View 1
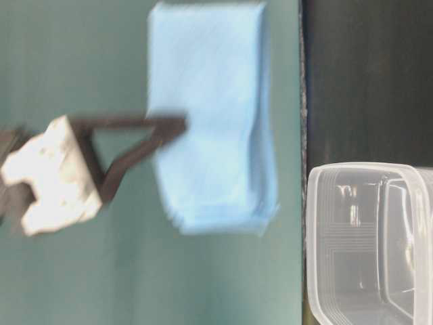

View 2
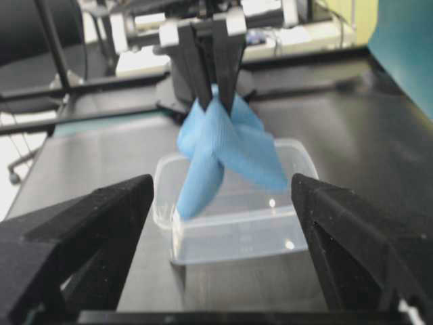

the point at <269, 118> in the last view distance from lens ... 75.3 centimetres
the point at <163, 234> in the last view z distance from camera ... 48.0 centimetres
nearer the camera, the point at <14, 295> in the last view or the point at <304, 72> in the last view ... the point at <14, 295> in the last view
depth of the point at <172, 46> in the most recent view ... 31.9 centimetres
